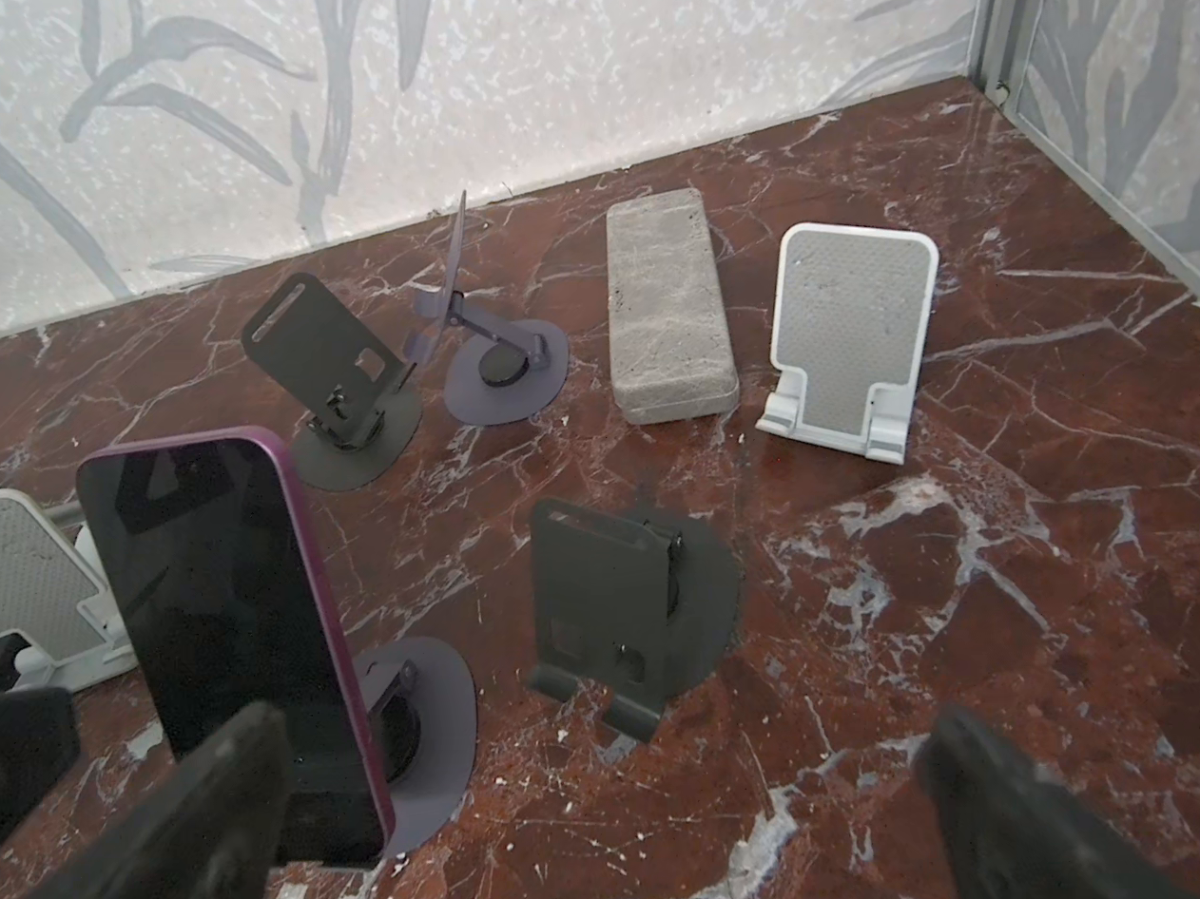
Q1. Width of the grey block please. [mm] Reply in plain English.
A1. The physical width of the grey block comes out to 64 mm.

Q2. I'd like to know the distance between the grey block at <674, 377> and the grey disc-based stand at <636, 583>. [mm] Reply in plain English.
A2. The grey block at <674, 377> and the grey disc-based stand at <636, 583> are 126 mm apart.

